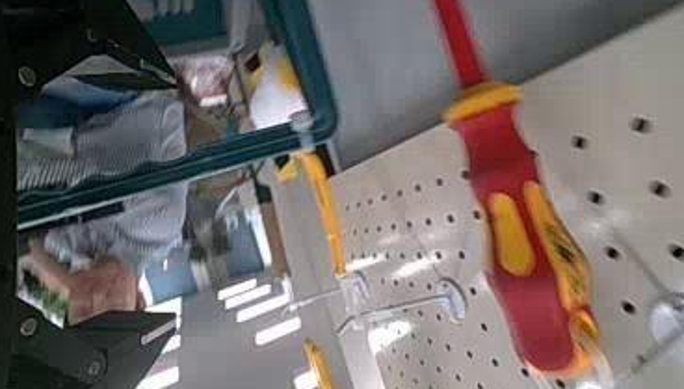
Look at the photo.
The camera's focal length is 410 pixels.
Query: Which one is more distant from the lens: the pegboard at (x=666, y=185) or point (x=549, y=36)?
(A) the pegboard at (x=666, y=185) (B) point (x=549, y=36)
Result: B
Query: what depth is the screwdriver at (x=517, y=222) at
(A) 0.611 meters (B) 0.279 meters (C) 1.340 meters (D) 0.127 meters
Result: D
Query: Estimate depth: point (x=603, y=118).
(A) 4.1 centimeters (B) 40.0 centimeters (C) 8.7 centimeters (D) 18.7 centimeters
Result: D
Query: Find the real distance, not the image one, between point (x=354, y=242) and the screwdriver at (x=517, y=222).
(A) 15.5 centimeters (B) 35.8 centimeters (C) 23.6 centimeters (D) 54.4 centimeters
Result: B
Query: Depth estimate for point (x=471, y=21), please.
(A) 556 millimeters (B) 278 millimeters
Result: B
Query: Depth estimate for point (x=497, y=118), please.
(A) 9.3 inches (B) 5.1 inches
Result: B
